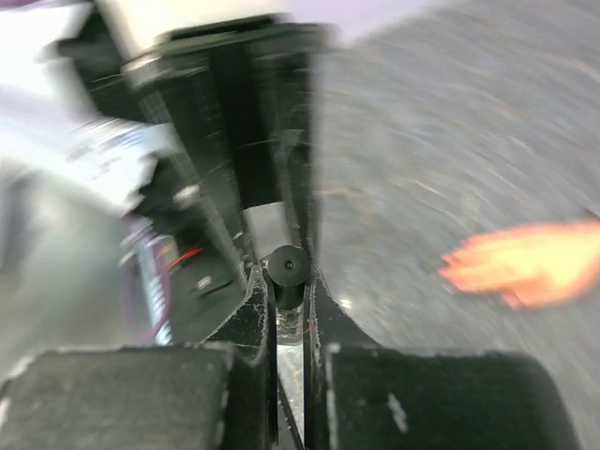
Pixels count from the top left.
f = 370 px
Which has the lower depth value, pixel column 207, row 156 or pixel column 52, row 154?
[a] pixel column 52, row 154
[b] pixel column 207, row 156
Answer:
[b] pixel column 207, row 156
Which has the lower depth value, pixel column 596, row 228 or pixel column 359, row 169?
[a] pixel column 359, row 169
[b] pixel column 596, row 228
Answer:
[b] pixel column 596, row 228
Which has the lower depth value, pixel column 457, row 92 or pixel column 144, row 342?
[a] pixel column 457, row 92
[b] pixel column 144, row 342
Answer:
[b] pixel column 144, row 342
Quick one: depth of pixel column 486, row 96?
[a] 55 centimetres
[b] 103 centimetres
Answer:
[a] 55 centimetres
Next, the distance between pixel column 457, row 92 and pixel column 144, row 342.
[a] 125 centimetres
[b] 27 centimetres
[c] 58 centimetres
[d] 12 centimetres
Answer:
[c] 58 centimetres
